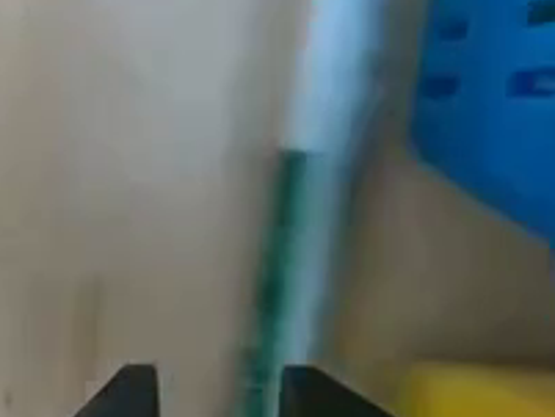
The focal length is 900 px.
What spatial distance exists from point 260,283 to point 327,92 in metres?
0.03

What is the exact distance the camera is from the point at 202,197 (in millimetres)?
124

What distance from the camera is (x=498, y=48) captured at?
10.6 centimetres

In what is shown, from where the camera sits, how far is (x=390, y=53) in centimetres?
13.1

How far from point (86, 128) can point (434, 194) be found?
0.05 m

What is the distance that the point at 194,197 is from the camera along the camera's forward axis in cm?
12.4

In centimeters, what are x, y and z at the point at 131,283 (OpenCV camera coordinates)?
(-2.0, 1.0, 12.2)

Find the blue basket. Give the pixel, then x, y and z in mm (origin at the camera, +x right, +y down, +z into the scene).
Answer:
(545,45), at (26, -16, 96)

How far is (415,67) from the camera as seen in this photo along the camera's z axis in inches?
5.18

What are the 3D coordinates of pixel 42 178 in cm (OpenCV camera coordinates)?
(-3.1, -0.4, 11.6)

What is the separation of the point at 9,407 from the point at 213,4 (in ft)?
0.20

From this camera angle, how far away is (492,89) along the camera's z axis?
10.5 centimetres

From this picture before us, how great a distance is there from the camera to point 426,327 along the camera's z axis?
0.14 metres

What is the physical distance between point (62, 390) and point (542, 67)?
72mm

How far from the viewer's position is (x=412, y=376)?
0.441 feet

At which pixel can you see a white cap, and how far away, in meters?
(335, 40), 0.125 meters

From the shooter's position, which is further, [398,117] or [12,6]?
[398,117]
